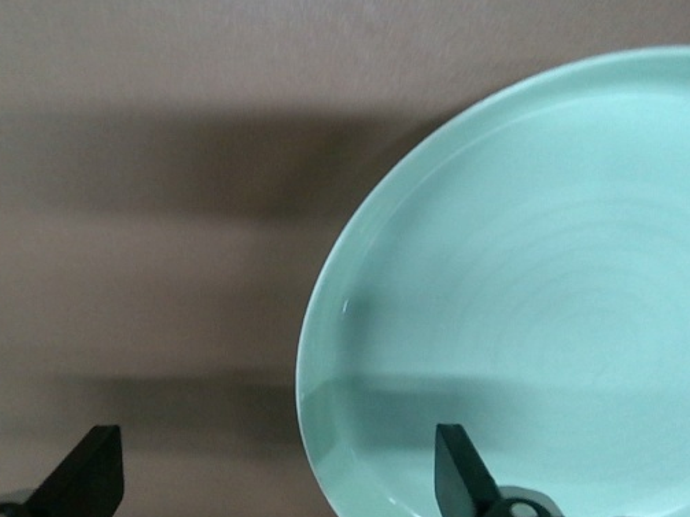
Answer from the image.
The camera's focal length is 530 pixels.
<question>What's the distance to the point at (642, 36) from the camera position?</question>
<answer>14.0 centimeters</answer>
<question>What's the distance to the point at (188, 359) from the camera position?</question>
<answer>16.5 centimeters</answer>
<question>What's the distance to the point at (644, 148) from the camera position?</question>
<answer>14.9 centimeters</answer>
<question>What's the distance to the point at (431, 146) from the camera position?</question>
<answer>14.0 centimeters</answer>
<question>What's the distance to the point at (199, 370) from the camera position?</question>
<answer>16.7 centimeters</answer>
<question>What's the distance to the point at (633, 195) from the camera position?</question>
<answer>15.3 centimeters</answer>
